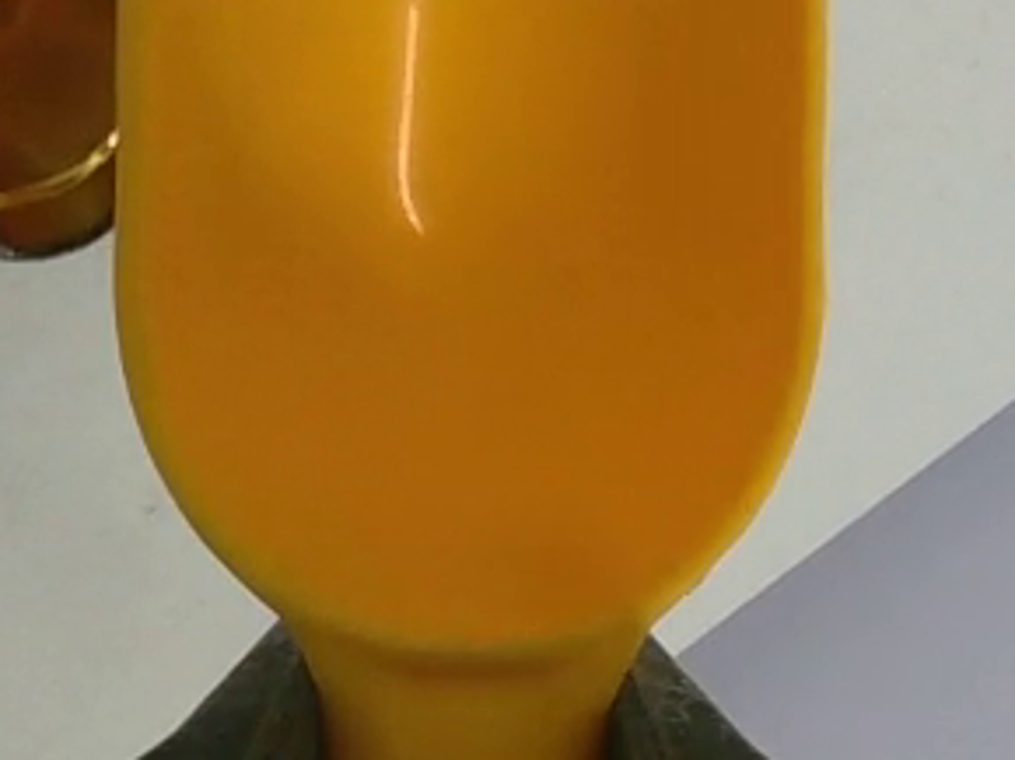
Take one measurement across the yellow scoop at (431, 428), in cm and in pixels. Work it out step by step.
True size: about 5.3 cm
Opposite edges: (142, 424), (790, 433)
Size in the image = sqrt((790 - 142)^2 + (433 - 424)^2) = 648 px
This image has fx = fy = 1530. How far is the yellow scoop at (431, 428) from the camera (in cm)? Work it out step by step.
Distance from the camera = focal length * true size / size in the image = 1530 * 5.3 / 648 = 12.5 cm
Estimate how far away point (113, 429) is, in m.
0.297
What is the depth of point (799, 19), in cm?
12.6
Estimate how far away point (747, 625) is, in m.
0.595
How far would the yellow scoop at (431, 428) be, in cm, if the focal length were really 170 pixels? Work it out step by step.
Distance from the camera = focal length * true size / size in the image = 170 * 5.3 / 648 = 1.4 cm
